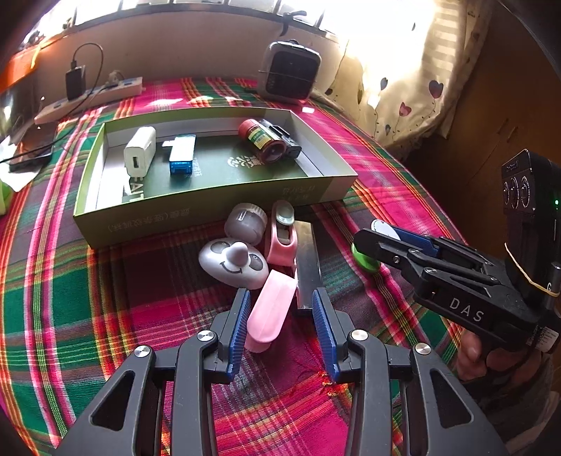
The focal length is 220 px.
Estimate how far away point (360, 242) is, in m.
0.15
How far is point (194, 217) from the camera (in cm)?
14.3
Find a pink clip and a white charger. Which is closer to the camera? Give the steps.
Pink clip: at (265, 320), depth: about 10.6 cm
White charger: at (141, 148), depth: about 14.2 cm
Depths: 10.6 < 14.2
Closer to the camera: pink clip
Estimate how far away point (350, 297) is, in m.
0.16
